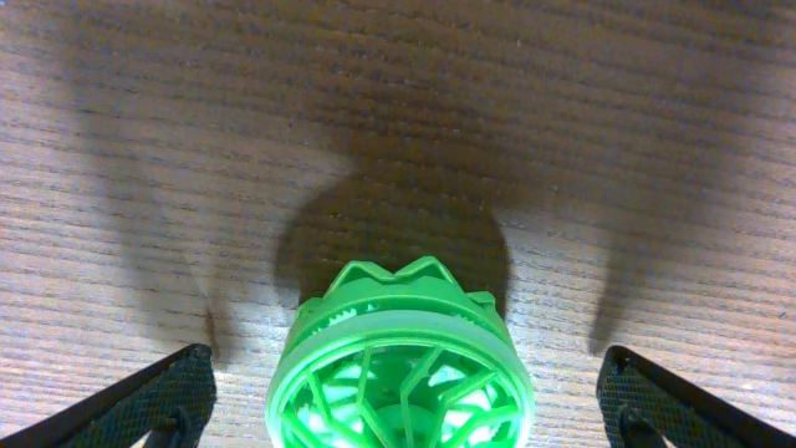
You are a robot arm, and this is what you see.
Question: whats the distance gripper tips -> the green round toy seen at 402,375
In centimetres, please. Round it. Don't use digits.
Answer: Three centimetres.

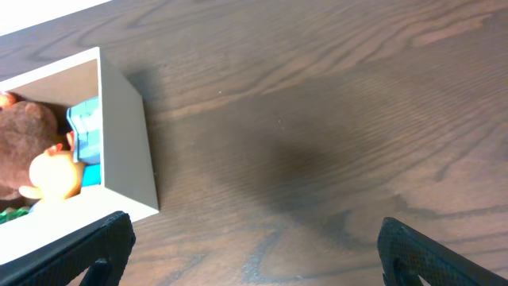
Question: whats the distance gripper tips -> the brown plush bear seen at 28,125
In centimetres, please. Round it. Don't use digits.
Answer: Thirty-three centimetres.

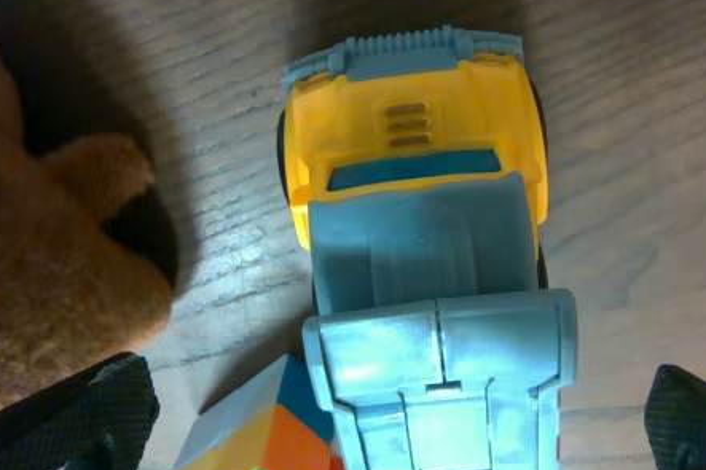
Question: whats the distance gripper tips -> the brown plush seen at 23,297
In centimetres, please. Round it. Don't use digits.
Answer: Eight centimetres.

